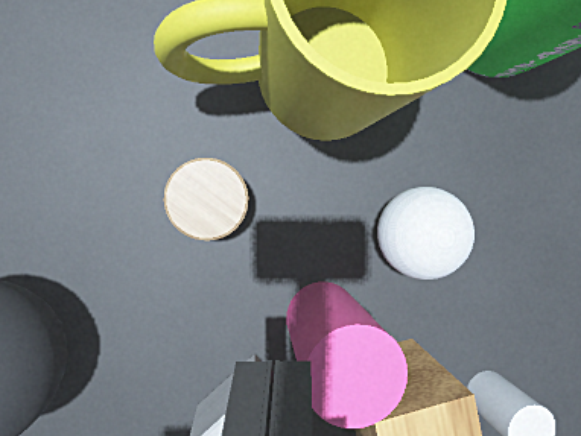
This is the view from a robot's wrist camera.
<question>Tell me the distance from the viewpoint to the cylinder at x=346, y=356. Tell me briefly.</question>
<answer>Maybe 13.9 cm.</answer>
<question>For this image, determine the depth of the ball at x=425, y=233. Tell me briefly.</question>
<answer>Its depth is about 16.7 cm.</answer>
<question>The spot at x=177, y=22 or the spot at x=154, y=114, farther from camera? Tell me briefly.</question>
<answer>That would be the spot at x=154, y=114.</answer>
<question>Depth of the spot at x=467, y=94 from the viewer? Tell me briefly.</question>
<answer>Around 20.8 cm.</answer>
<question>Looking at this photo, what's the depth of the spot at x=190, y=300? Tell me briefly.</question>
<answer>I'd say 20.1 cm.</answer>
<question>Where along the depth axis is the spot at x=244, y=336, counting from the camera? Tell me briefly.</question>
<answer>20.4 cm.</answer>
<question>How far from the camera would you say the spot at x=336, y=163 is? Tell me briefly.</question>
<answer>Looks like 20.3 cm.</answer>
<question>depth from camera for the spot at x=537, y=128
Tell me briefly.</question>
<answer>About 21.2 cm from the camera.</answer>
